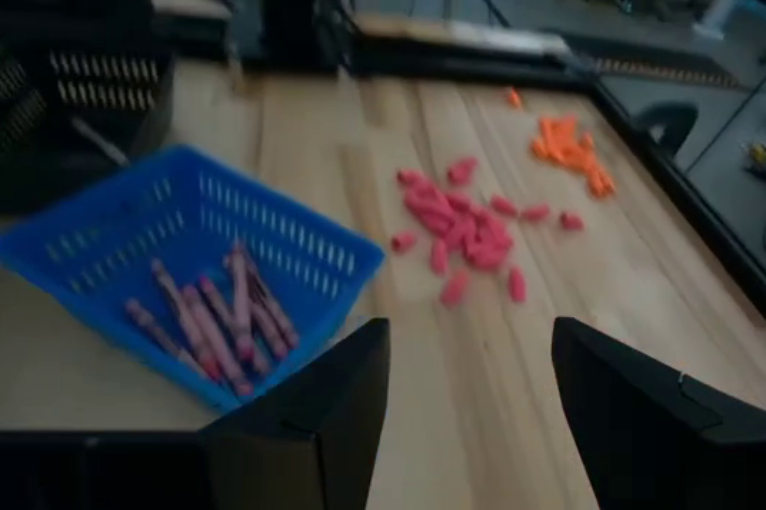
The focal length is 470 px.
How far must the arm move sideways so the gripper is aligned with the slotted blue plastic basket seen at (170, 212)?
18 cm left
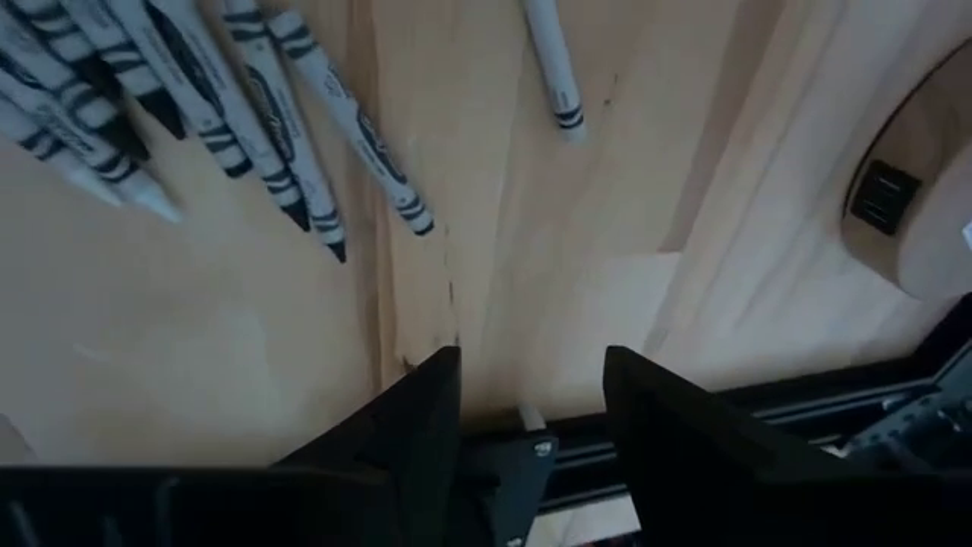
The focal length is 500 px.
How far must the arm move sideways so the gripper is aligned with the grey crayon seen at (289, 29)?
6 cm left
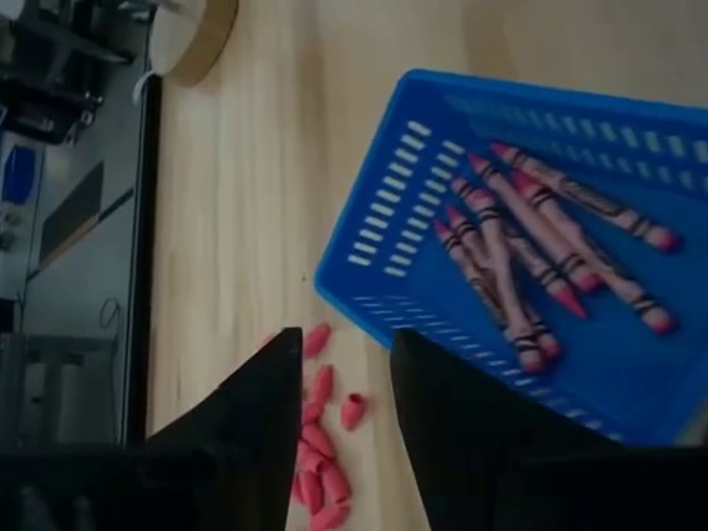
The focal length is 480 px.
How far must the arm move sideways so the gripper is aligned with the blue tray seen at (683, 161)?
11 cm right
